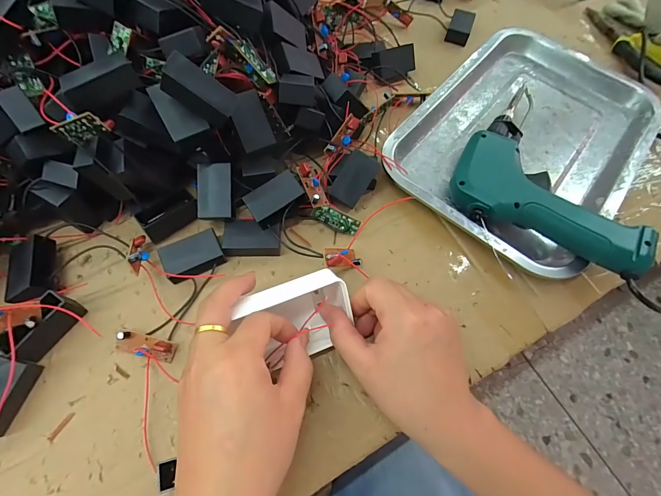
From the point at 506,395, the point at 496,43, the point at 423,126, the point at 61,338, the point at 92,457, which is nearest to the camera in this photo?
the point at 92,457

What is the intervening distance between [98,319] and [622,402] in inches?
54.57

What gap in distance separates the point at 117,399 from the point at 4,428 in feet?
0.236

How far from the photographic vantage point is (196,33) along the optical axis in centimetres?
25.4

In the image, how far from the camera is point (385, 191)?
33.7cm

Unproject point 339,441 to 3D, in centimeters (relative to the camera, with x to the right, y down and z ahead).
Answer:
(0.6, 13.8, 24.2)

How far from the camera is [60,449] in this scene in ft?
0.764

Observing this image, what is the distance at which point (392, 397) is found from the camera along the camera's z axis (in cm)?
21.6

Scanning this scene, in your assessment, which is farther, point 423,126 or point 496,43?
point 496,43

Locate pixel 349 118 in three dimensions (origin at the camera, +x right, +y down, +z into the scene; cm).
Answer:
(1.7, -12.1, 31.4)

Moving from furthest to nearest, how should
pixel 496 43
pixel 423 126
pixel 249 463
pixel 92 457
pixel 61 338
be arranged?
1. pixel 496 43
2. pixel 423 126
3. pixel 61 338
4. pixel 92 457
5. pixel 249 463

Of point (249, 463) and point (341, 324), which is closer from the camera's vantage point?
point (249, 463)

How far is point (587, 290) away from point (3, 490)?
46.7 centimetres

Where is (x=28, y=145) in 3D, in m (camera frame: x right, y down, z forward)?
(-0.218, -0.074, 0.244)

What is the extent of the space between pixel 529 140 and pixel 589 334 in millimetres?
1061

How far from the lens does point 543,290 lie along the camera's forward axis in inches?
11.81

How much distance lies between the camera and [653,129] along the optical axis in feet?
1.204

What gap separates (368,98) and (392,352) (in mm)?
293

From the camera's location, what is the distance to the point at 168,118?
0.247 m

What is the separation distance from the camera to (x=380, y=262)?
0.303 metres

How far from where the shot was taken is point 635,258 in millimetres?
264

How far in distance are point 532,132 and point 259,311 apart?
1.174ft

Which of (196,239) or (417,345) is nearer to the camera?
(417,345)
